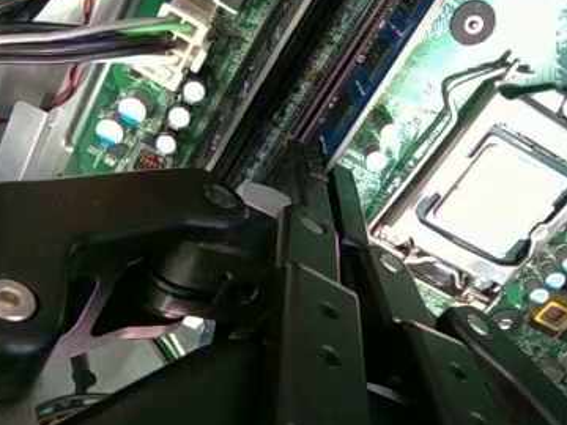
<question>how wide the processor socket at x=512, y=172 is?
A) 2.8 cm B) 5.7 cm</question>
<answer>B</answer>
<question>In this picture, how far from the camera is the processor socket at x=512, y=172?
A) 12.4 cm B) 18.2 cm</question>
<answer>B</answer>
